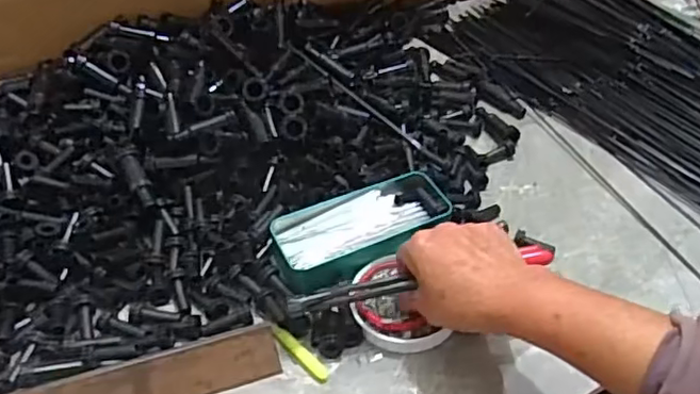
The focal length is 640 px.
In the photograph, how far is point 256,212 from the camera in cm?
59.4

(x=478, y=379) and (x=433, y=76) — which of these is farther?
(x=433, y=76)

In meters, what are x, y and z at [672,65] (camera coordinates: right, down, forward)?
(0.396, -0.161, 0.741)

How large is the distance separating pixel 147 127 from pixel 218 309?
23.1 cm

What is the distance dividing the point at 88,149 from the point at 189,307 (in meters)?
0.208

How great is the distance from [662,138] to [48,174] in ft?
2.068

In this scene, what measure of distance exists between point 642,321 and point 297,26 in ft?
1.961

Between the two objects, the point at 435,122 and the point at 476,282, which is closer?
the point at 476,282

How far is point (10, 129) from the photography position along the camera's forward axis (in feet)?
2.137

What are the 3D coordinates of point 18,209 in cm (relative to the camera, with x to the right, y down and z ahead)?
(-28.8, 0.9, 60.5)

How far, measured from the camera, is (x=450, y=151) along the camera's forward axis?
0.674 m

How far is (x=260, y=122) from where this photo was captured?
25.60 inches

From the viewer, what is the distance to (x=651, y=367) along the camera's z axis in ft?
1.076

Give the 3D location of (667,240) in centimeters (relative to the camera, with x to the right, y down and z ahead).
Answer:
(30.8, 4.2, 59.5)

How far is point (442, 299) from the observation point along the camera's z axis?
0.436 meters

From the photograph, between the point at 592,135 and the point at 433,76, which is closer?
the point at 592,135

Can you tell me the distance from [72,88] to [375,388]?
45.5 centimetres

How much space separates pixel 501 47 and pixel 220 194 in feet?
1.436

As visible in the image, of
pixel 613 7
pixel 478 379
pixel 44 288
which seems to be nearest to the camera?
pixel 478 379

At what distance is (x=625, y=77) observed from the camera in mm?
758

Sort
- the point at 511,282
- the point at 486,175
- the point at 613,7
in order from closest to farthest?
the point at 511,282, the point at 486,175, the point at 613,7

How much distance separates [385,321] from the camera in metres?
0.517

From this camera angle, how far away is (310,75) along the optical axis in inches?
29.30
